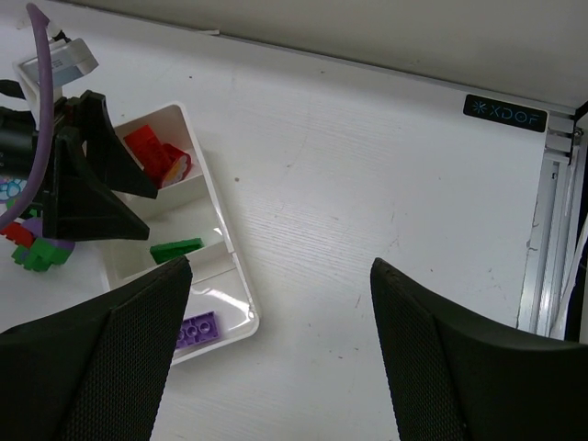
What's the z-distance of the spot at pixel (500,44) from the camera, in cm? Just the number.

43.9

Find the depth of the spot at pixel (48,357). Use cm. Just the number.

6.4

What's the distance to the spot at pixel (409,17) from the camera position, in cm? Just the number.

44.5

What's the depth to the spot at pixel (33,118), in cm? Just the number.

30.8

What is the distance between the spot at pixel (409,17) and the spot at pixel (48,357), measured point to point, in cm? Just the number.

51.0

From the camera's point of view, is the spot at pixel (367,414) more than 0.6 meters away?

No.

